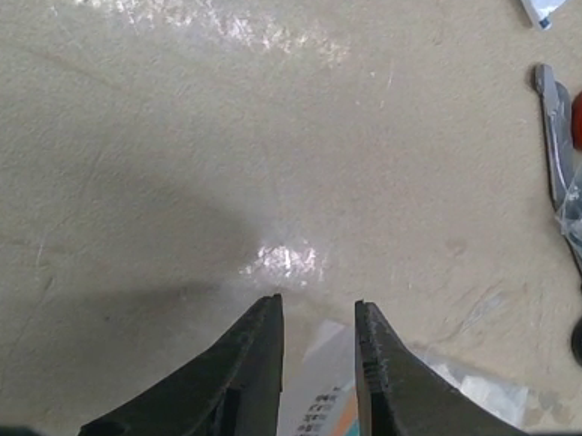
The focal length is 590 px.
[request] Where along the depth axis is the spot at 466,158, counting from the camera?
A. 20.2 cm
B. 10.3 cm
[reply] A
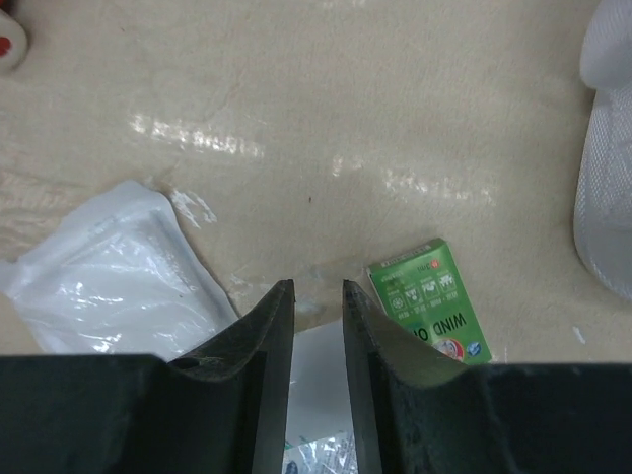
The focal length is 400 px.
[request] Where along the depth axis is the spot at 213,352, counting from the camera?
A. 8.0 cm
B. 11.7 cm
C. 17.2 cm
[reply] A
